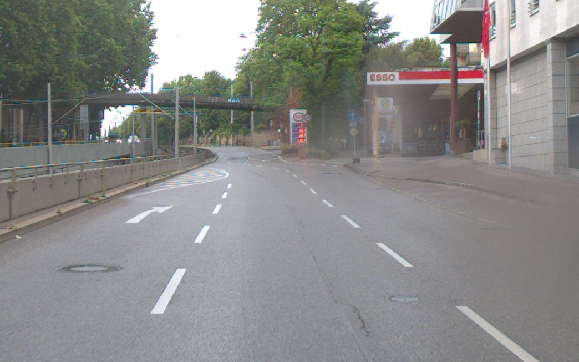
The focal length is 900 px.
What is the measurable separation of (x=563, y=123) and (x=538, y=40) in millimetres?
3715

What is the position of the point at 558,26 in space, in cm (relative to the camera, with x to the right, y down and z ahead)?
(1007, -548, 3324)

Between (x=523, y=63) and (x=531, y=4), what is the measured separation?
3.36m

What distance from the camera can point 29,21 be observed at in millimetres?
74399

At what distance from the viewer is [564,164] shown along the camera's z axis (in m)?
34.0

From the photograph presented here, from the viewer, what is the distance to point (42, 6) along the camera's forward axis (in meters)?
76.5

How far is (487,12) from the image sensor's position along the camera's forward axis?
40.5 m

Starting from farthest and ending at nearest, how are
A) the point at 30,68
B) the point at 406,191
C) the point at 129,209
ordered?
the point at 30,68 > the point at 406,191 > the point at 129,209

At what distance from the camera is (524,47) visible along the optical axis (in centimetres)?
3752

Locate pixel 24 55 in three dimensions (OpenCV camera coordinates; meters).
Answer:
(-22.29, -10.05, 75.14)

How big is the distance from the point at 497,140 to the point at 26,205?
99.1 feet

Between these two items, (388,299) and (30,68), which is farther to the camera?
(30,68)

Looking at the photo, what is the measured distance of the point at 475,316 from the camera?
8.40 m

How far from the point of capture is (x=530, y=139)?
38452 millimetres

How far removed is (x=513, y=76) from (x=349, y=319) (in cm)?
3465

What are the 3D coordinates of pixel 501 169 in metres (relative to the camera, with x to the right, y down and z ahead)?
(8.63, -0.44, 36.37)

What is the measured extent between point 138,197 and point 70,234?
418 inches

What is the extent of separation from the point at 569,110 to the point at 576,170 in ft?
7.33

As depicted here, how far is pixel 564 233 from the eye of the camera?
1640 centimetres

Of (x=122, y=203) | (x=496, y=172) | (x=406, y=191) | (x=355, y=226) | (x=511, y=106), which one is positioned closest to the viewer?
(x=355, y=226)

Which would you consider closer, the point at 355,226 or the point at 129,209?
the point at 355,226

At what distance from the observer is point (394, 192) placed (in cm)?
3068

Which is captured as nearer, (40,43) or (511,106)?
(511,106)
